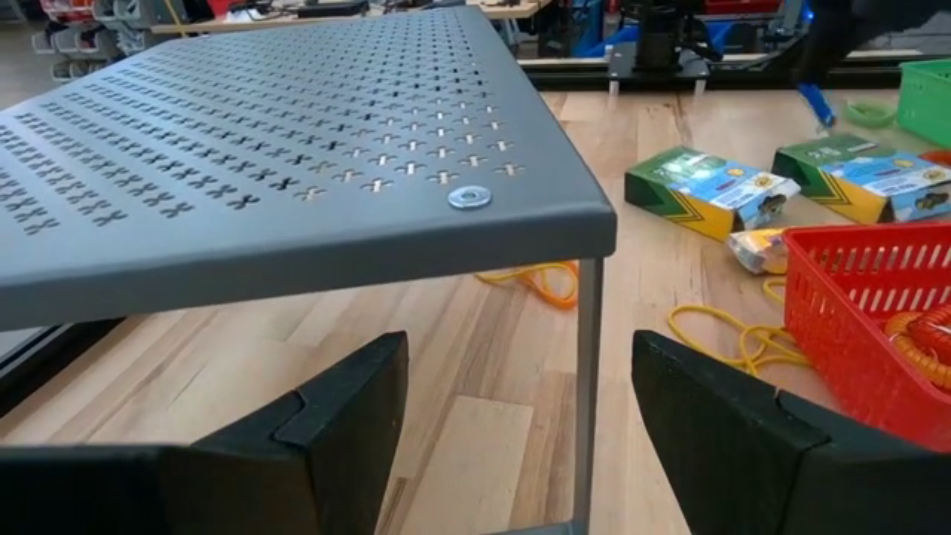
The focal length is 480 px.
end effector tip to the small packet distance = 26 cm
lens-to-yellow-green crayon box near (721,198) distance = 34 cm
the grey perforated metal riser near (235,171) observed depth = 13 cm
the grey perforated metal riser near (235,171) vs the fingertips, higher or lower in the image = higher
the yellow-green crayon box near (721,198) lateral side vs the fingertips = right
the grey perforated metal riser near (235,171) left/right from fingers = left 8 cm
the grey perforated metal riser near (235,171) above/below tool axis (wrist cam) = up 4 cm
